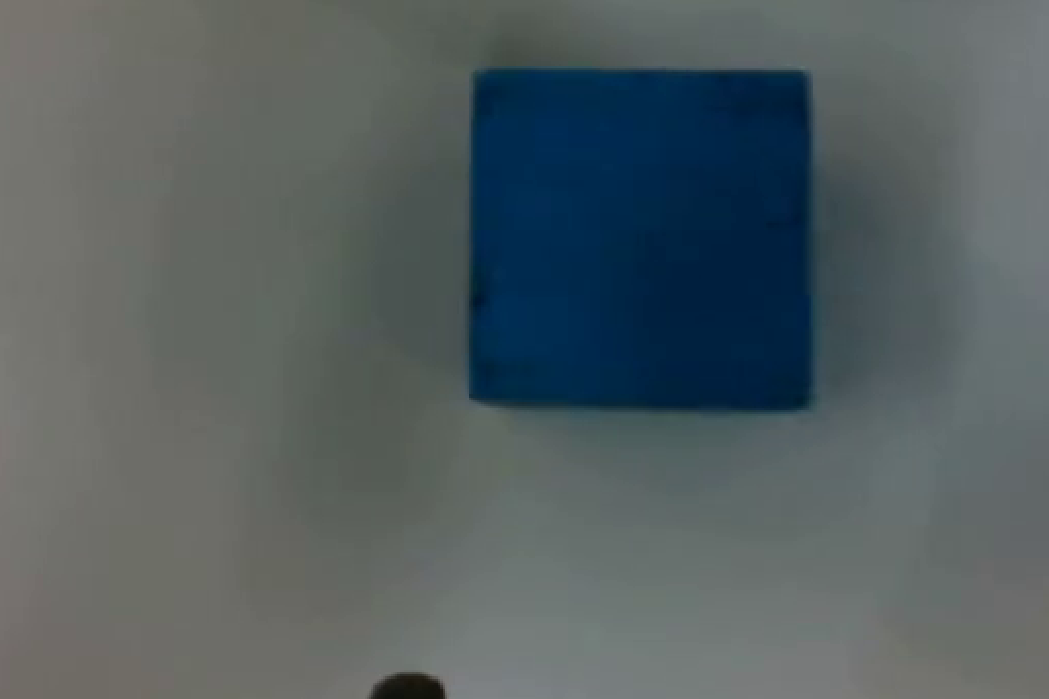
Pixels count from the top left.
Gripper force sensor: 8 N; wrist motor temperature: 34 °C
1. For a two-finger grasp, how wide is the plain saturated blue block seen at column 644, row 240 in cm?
4.8 cm.
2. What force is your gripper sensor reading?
8 N
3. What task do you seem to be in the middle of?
Possibly approaching a block to pick it up
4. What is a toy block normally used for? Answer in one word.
Building
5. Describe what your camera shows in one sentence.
A plain blue square block sits on a pale grey surface with soft shadows around it, and a small dark rounded shape pokes in at the bottom edge.
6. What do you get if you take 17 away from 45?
28
